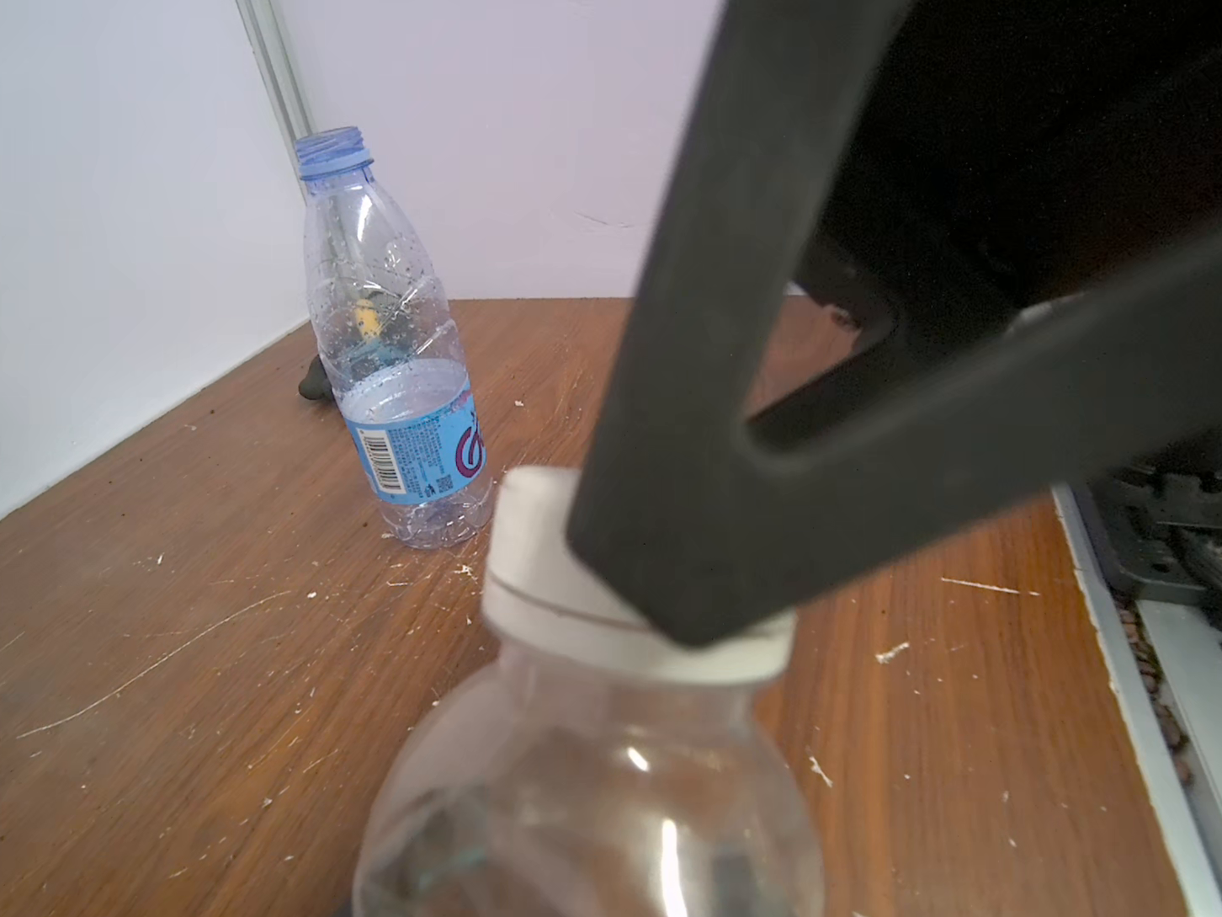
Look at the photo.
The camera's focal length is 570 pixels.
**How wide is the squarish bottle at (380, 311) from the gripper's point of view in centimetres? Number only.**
6.5

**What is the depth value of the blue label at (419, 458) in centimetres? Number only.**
30.0

